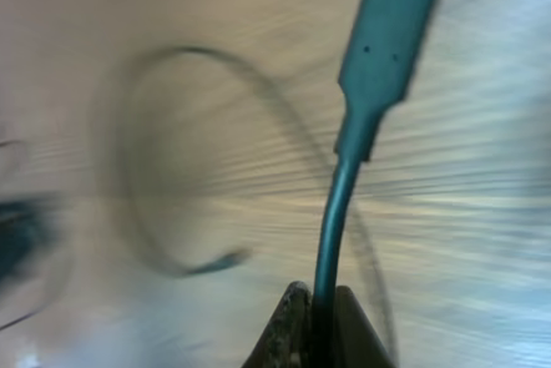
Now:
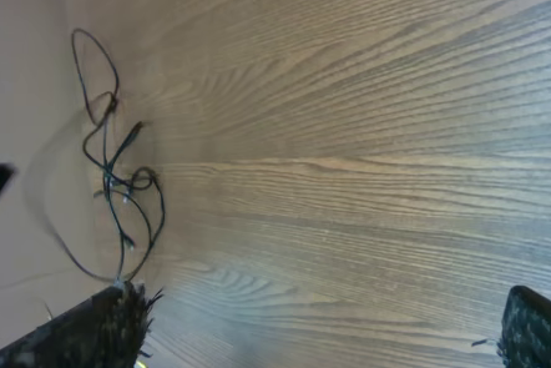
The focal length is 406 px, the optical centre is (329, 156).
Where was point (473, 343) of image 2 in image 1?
out of view
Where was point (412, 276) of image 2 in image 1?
hidden
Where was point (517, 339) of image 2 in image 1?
on the gripper
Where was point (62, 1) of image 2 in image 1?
out of view
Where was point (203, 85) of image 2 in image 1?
[77, 108]
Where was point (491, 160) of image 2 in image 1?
[395, 204]
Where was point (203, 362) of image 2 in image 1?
out of view
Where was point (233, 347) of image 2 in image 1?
out of view
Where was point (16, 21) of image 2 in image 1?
out of view
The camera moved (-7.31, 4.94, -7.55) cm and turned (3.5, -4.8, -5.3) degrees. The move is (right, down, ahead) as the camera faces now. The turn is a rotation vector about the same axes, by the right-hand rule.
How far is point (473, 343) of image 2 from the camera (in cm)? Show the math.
Match in image 1: out of view, so can't triangulate
Depth by eye ≈ 36.4 cm
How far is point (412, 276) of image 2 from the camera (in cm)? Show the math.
Match in image 1: hidden, so can't triangulate
Depth by eye ≈ 39.7 cm
